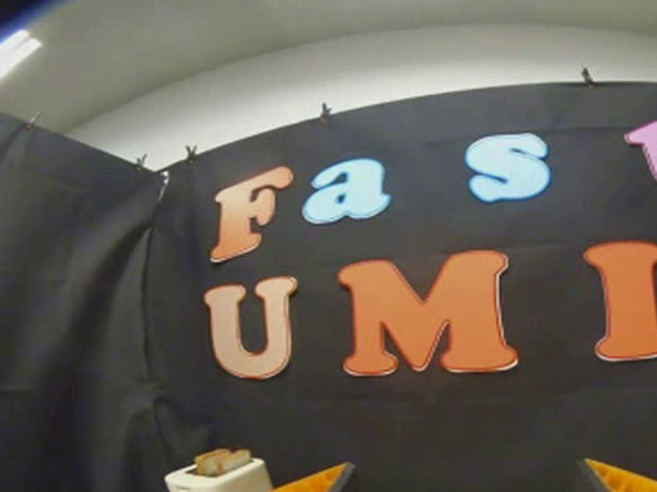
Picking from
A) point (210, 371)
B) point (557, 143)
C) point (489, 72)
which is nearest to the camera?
point (557, 143)

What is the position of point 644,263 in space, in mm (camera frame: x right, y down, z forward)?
(612, 15, 661)

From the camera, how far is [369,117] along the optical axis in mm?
1124

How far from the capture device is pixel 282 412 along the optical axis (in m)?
0.892

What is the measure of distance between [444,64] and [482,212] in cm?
113.5

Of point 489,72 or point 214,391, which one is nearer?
point 214,391

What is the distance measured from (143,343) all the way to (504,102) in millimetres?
1206

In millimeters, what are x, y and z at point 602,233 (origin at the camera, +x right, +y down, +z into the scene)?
(541, -52, 723)

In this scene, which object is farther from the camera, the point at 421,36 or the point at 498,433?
the point at 421,36

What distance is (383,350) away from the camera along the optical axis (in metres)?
0.835

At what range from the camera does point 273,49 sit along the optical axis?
6.773 feet

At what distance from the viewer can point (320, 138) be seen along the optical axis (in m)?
1.169

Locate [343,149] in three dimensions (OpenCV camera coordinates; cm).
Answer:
(2.8, -29.5, 110.8)

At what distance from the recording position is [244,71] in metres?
2.035

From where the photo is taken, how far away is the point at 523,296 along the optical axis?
74.8 cm

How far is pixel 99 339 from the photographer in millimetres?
1027

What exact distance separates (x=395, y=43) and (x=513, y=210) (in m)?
1.422

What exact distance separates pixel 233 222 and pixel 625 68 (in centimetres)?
170.5

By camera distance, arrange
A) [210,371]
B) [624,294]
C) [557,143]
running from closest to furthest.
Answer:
[624,294]
[557,143]
[210,371]

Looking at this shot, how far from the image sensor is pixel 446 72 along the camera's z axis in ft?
5.242

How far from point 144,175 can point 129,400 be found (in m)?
0.849

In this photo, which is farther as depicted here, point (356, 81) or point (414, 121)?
point (356, 81)

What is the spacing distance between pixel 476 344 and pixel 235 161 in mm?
956
